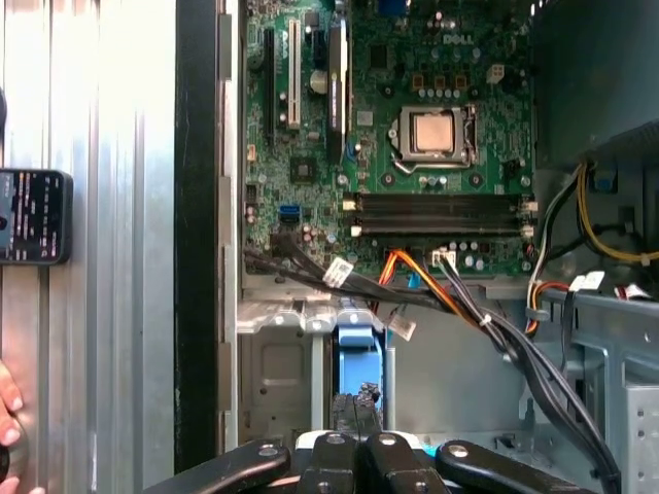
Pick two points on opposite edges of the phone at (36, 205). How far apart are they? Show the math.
Actual size ≈ 7.9 cm
Edges: (36, 169), (36, 265)
Size in pixels = 265 - 169 = 96 px
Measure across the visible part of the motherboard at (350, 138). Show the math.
Actual size ≈ 24.4 cm
Edges: (246, 138), (532, 138)
Size in pixels = 532 - 246 = 286 px
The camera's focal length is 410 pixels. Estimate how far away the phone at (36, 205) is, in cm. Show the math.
Distance from the camera = focal length · actual size / size in pixels = 410 · 7.9 / 96 = 33.7 cm
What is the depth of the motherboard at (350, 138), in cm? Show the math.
Distance from the camera = focal length · actual size / size in pixels = 410 · 24.4 / 286 = 35.0 cm
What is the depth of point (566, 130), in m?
0.315
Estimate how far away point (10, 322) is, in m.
0.342
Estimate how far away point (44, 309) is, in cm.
34.4
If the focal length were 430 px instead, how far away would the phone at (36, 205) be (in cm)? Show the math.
Distance from the camera = focal length · actual size / size in pixels = 430 · 7.9 / 96 = 35.4 cm
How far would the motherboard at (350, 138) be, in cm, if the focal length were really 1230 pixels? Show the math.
Distance from the camera = focal length · actual size / size in pixels = 1230 · 24.4 / 286 = 104.9 cm
